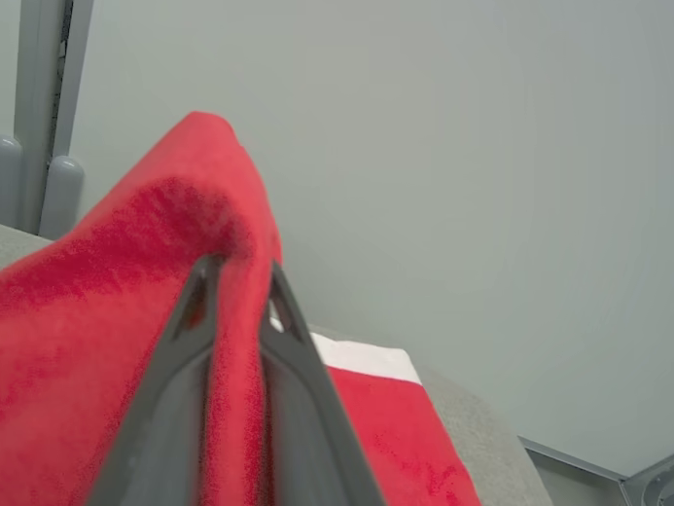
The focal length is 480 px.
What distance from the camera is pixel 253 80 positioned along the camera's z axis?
0.460 meters

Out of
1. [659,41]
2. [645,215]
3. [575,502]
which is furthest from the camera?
[575,502]

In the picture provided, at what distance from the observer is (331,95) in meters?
0.477

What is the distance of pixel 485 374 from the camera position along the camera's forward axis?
0.760 m

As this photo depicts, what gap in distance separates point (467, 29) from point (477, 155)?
0.432 ft

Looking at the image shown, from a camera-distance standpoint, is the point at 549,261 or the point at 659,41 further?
the point at 549,261

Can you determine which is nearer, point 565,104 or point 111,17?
point 111,17

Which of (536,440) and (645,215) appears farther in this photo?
(536,440)

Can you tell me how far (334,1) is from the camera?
42.2 centimetres

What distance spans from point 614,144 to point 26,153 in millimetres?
638

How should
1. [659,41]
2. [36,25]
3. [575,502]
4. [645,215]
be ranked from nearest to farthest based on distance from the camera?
1. [36,25]
2. [659,41]
3. [645,215]
4. [575,502]

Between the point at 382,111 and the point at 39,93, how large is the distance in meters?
0.362

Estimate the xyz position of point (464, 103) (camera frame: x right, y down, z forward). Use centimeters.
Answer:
(12.2, -14.9, 49.7)

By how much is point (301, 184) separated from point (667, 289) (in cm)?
47.8

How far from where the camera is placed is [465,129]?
1.689ft

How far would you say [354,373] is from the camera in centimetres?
27.8

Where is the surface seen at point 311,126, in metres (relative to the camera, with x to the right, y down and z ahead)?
(-0.028, -0.133, 0.498)

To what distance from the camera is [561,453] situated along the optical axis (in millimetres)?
826

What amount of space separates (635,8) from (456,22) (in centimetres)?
15.2

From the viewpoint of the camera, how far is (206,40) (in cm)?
43.0

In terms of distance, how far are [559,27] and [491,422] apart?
1.139ft

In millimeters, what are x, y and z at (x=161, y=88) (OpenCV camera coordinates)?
(-177, -169, 454)

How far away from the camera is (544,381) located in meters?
0.762
